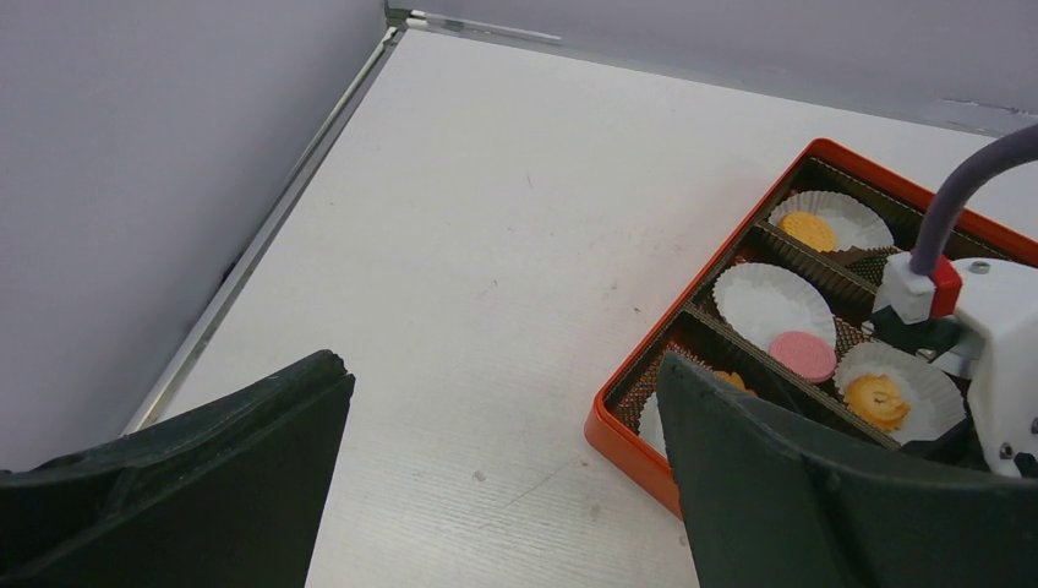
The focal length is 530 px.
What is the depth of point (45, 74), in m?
0.30
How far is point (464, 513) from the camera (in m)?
0.34
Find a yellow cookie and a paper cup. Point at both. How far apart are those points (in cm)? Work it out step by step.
Yellow cookie: pixel (806, 227), depth ≈ 44.5 cm
Paper cup: pixel (772, 305), depth ≈ 41.1 cm
Difference in the image plane ≈ 8.0 cm
Depth difference = 44.5 − 41.1 = 3.4 cm
Straight-line distance = √(difference in the image plane² + depth difference²) = √(8.0² + 3.4²) = 8.7 cm
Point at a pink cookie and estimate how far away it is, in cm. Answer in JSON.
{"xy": [806, 354], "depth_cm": 38.3}
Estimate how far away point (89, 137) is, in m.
0.33
